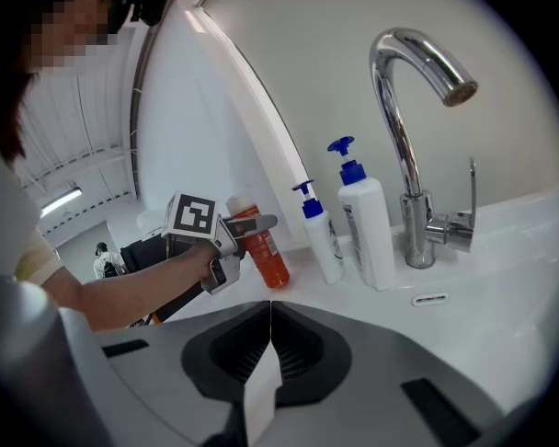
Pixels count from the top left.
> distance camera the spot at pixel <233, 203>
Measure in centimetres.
26.1 cm
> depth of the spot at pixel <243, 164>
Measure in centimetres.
35.4 cm
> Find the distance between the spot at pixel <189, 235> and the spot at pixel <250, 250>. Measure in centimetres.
13.4 cm
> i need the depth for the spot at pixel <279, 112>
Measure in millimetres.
393 mm
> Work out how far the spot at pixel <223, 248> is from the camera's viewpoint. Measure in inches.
7.6 in
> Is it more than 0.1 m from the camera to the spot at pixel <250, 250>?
Yes
